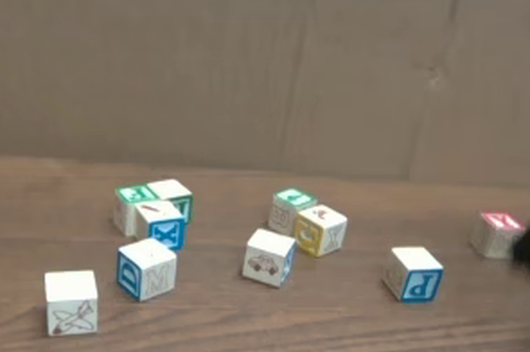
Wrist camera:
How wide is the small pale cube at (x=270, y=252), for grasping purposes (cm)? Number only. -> 3.5
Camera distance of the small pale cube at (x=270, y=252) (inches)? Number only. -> 17.0
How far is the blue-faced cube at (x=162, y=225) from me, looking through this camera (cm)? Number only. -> 45.7
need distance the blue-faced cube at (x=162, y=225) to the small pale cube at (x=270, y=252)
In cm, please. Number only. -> 8.8
